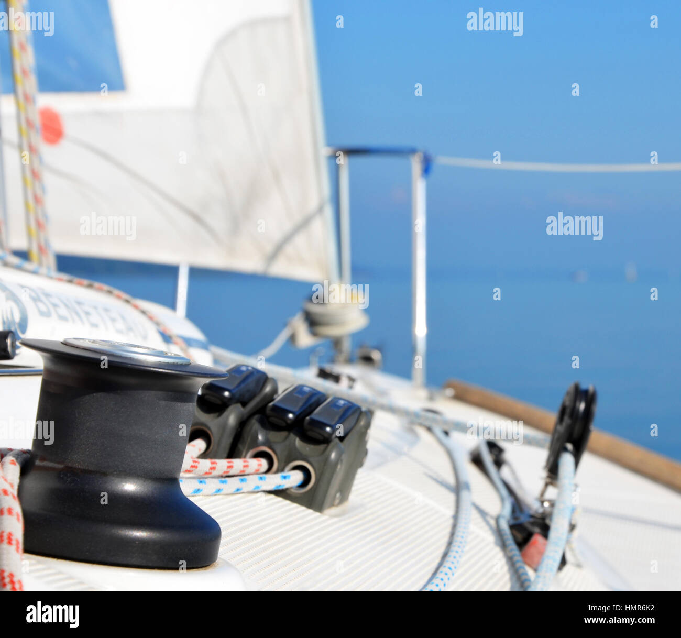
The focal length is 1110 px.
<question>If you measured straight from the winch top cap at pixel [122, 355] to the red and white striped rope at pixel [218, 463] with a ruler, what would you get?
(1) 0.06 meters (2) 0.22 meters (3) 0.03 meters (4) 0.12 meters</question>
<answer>(2) 0.22 meters</answer>
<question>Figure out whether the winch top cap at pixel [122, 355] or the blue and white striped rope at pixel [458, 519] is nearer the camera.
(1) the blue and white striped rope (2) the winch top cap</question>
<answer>(2) the winch top cap</answer>
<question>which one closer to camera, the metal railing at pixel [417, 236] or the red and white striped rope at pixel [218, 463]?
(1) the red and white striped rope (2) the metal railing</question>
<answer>(1) the red and white striped rope</answer>
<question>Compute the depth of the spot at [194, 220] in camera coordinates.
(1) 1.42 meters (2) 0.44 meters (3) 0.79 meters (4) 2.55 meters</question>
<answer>(4) 2.55 meters</answer>
